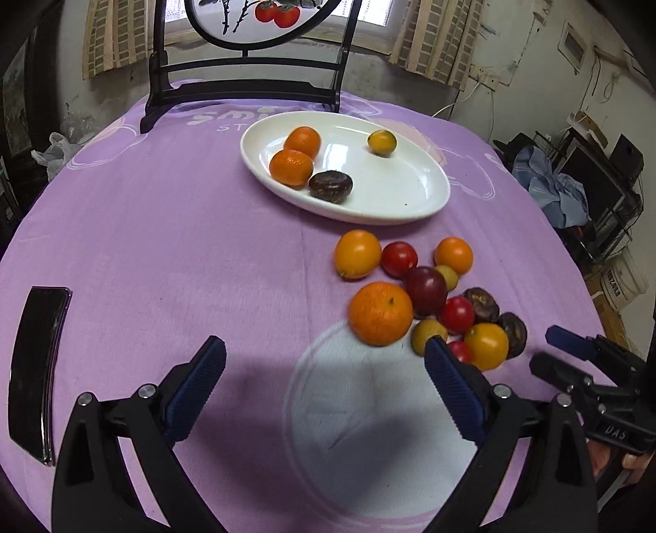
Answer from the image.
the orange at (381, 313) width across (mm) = 44
